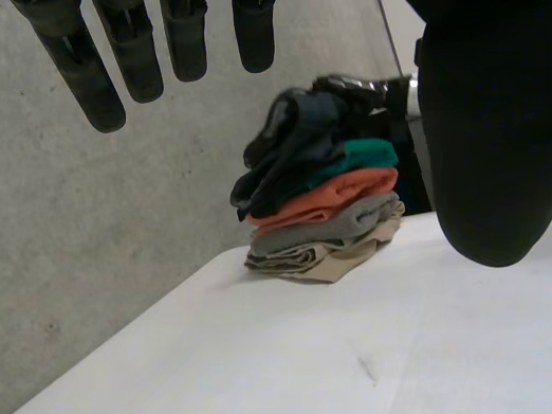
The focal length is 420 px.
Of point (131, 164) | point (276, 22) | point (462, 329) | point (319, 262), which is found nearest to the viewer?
point (462, 329)

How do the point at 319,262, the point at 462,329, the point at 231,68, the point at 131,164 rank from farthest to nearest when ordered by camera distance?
1. the point at 231,68
2. the point at 131,164
3. the point at 319,262
4. the point at 462,329

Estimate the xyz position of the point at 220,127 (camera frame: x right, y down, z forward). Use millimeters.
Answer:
(-146, -209, 1089)

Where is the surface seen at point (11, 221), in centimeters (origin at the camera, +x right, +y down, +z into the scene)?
(-41.2, 2.3, 62.8)

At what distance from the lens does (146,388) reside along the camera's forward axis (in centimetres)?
50.9

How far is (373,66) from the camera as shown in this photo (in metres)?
2.25

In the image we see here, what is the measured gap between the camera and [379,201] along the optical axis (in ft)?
2.08

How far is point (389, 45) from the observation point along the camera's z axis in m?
2.56

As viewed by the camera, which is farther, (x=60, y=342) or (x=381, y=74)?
(x=381, y=74)

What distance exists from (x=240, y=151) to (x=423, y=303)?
766 mm

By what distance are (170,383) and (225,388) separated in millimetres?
89

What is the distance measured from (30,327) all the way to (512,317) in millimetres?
650

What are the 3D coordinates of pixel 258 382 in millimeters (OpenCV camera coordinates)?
(-19, 187, 440)

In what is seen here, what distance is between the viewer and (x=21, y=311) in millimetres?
618

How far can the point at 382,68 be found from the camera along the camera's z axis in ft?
7.76

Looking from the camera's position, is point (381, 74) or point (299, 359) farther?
point (381, 74)

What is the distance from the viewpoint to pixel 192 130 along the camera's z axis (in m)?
1.00

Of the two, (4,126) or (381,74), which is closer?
(4,126)

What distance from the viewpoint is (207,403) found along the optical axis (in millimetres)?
435

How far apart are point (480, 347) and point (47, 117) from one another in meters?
0.73

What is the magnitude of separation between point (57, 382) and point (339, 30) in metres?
1.81

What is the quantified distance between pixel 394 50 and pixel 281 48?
4.182ft

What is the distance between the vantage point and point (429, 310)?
458mm
